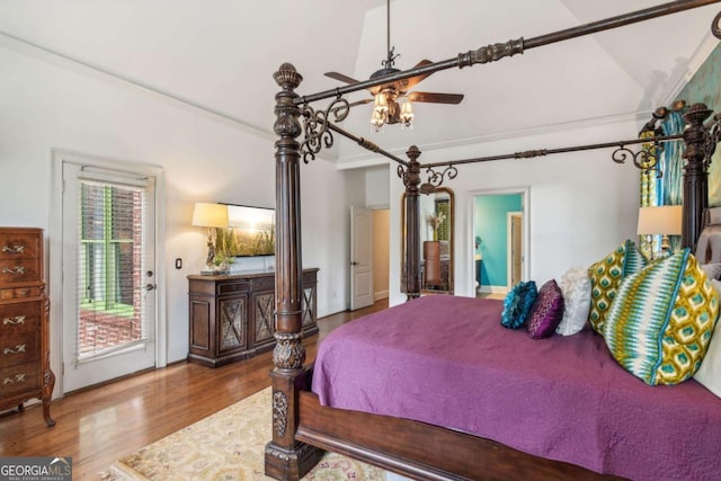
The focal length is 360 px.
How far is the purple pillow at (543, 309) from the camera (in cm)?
189.0
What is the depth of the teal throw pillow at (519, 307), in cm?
213.3
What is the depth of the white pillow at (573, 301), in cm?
190.2
